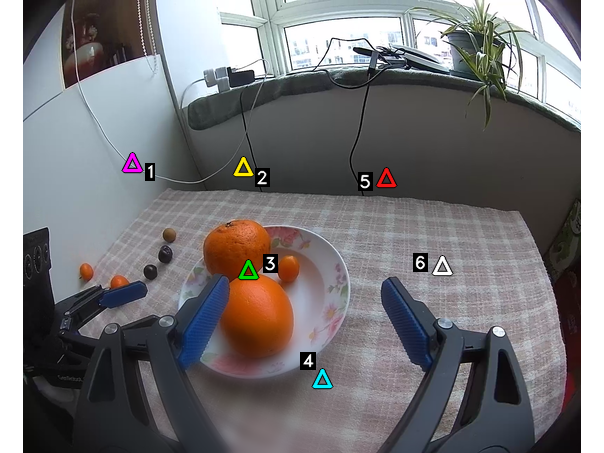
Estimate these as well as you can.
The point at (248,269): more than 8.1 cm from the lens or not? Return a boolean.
True
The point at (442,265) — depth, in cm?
20.8 cm.
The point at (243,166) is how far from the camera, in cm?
51.5 cm.
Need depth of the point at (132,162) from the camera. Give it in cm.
39.6 cm.
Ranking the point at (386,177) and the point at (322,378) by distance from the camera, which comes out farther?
The point at (386,177).
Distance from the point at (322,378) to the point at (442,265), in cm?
17.8 cm.
